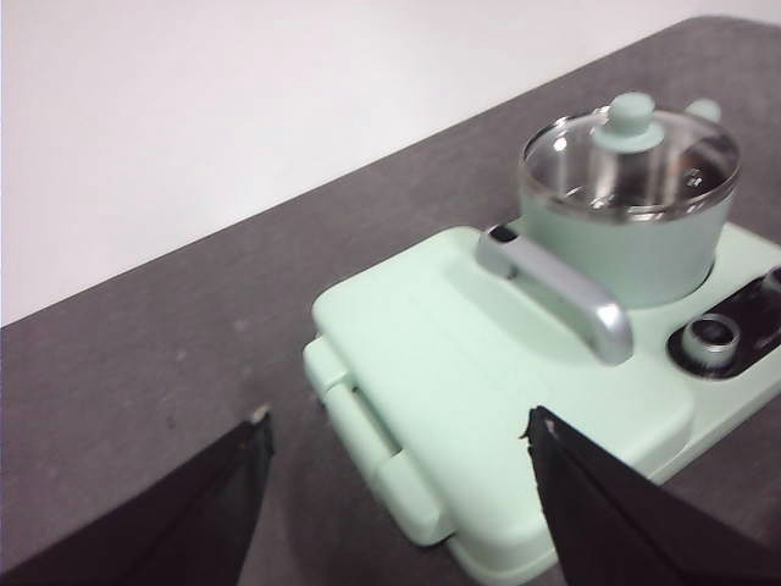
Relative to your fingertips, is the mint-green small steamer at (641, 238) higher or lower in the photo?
Higher
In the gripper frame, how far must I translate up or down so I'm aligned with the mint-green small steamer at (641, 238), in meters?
Down by 0.027 meters
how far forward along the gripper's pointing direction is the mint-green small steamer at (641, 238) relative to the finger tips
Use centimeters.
26.5 centimeters
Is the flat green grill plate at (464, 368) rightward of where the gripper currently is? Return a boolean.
True
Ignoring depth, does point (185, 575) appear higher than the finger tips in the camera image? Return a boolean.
False
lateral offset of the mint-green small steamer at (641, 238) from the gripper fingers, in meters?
Right by 0.164 meters
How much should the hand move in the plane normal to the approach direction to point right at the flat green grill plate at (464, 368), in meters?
Right by 0.043 meters; down by 0.108 meters
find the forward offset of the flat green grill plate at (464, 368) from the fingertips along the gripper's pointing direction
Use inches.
9.1 inches
